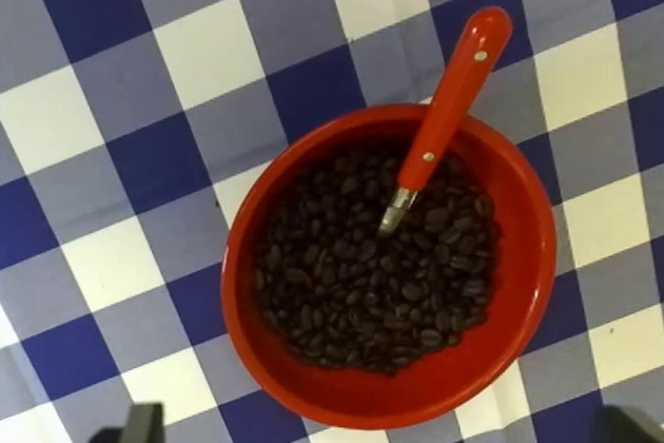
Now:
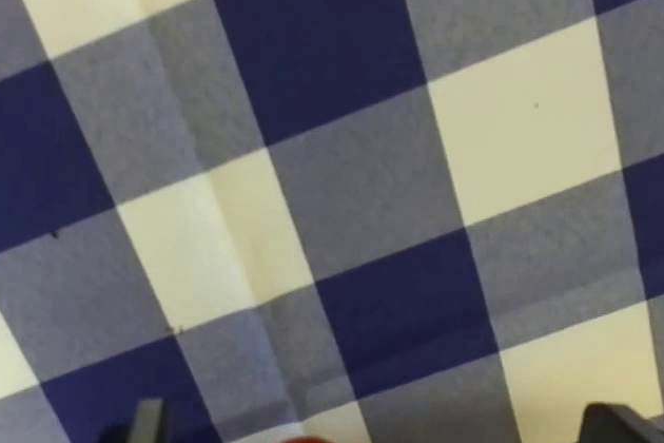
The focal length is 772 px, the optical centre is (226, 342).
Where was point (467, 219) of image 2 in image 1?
out of view
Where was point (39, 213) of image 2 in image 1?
out of view
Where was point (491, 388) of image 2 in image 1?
[530, 81]
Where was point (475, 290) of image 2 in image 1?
[522, 14]
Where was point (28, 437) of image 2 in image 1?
[255, 114]
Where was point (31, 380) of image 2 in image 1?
[261, 74]
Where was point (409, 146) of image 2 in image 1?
out of view
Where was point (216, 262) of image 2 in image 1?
out of view
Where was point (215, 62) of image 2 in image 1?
out of view
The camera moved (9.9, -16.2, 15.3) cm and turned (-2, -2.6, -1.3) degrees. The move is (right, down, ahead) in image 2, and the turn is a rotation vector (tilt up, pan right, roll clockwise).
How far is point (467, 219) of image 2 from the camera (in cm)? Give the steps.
Match in image 1: out of view, so can't triangulate
Depth ≈ 21.9 cm
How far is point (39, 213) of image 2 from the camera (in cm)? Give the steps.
Match in image 1: out of view, so can't triangulate
Depth ≈ 21.5 cm
